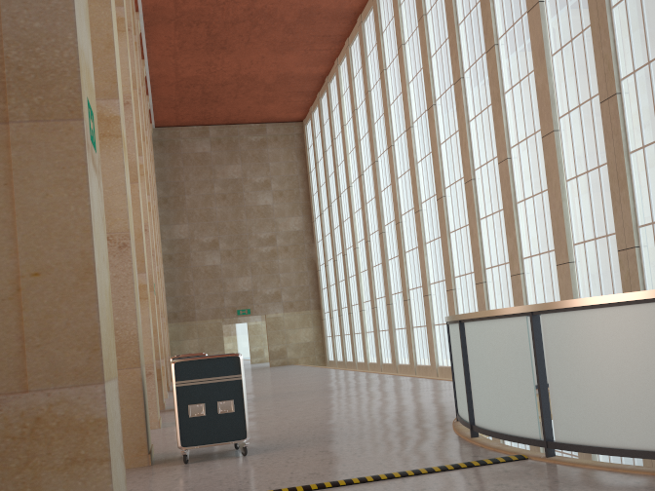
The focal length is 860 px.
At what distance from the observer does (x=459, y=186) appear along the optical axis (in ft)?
100

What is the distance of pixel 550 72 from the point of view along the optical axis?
22611 mm

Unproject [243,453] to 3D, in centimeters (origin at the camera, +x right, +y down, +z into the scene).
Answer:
(-125, 311, 1292)

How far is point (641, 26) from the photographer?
59.7 feet

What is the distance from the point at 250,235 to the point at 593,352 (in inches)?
2098

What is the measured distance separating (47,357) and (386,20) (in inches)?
1346

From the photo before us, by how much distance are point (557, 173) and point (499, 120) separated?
13.9 ft

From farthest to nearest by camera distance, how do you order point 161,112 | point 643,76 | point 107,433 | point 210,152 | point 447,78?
point 210,152 → point 161,112 → point 447,78 → point 643,76 → point 107,433

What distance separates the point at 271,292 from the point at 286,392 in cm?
3296

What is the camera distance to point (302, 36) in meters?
45.5

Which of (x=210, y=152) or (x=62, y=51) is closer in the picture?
(x=62, y=51)

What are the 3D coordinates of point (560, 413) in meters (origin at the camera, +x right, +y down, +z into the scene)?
(2.58, 1.86, 9.34)

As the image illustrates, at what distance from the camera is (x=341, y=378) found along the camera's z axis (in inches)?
1323

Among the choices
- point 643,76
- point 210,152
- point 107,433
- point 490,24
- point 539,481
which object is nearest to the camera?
point 107,433

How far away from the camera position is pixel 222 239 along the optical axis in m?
61.1

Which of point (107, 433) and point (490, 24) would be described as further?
point (490, 24)

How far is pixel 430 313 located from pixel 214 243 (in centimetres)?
2891

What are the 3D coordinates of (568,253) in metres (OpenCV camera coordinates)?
(6.29, 0.21, 22.09)

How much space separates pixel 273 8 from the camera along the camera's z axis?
4138 centimetres

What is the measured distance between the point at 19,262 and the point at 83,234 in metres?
0.52

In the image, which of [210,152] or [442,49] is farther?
[210,152]

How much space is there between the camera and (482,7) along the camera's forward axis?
1055 inches

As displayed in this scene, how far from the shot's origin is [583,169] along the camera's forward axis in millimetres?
21254
